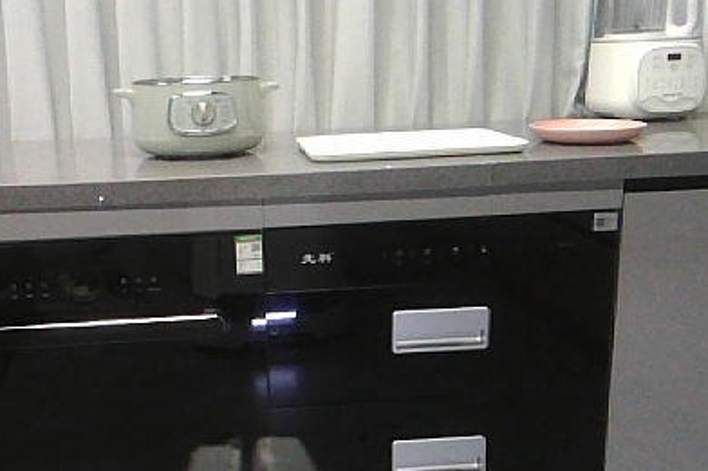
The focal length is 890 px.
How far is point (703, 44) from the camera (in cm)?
182.2
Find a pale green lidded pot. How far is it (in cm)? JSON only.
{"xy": [197, 118], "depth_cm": 152.2}
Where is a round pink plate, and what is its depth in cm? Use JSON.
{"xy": [586, 132], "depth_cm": 153.5}
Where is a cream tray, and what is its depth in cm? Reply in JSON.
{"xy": [414, 143], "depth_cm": 162.6}
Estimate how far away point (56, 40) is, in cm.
196.7
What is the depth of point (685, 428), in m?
1.568
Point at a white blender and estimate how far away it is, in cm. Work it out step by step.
Position in the image: (647, 33)
Edge pixels: (592, 28), (704, 30)
Span in the image = sqrt((704 - 592)^2 + (30 - 28)^2) = 112 px
True span ≈ 22.5 cm
Distance = focal length * true span / span in the image = 890 * 22.5 / 112 = 178.8 cm
